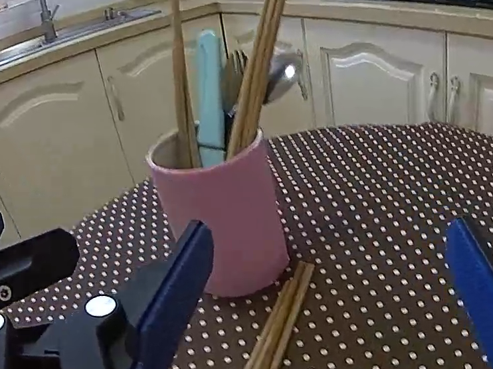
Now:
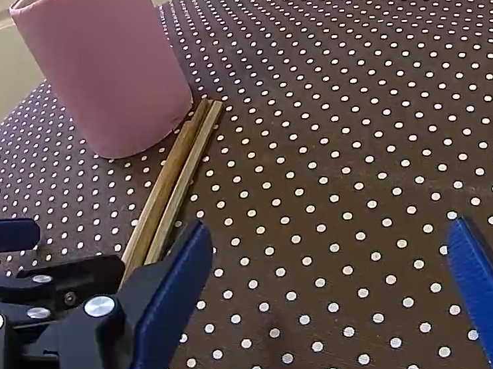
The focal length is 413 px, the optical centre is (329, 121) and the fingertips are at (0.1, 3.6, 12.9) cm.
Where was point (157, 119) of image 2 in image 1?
[261, 272]
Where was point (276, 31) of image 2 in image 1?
[354, 198]
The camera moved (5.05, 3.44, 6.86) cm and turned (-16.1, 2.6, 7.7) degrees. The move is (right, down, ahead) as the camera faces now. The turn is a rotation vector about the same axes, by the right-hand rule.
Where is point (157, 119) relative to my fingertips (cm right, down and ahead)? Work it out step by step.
In image 1: (261, 272)
Lens distortion: too large to triangulate
Depth by eye: about 23.4 cm
Right of the camera: about -10.4 cm
Down from the camera: about -0.1 cm
From the fingertips = (right, down, depth) - fingertips = (-10.4, -0.1, 23.4) - (0.1, 3.6, 12.9) = (-10.5, -3.7, 10.5) cm
Between the fingers? no
